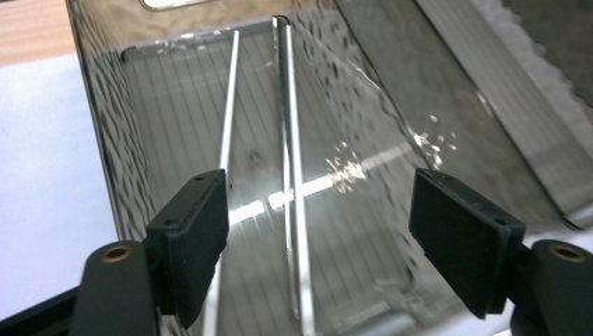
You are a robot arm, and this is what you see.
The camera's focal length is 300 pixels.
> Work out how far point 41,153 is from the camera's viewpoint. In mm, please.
214 millimetres
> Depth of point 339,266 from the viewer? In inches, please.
8 inches
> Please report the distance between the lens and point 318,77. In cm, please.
26 centimetres
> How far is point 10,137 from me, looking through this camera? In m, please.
0.21 metres
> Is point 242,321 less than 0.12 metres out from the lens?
No
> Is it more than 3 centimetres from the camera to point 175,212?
Yes
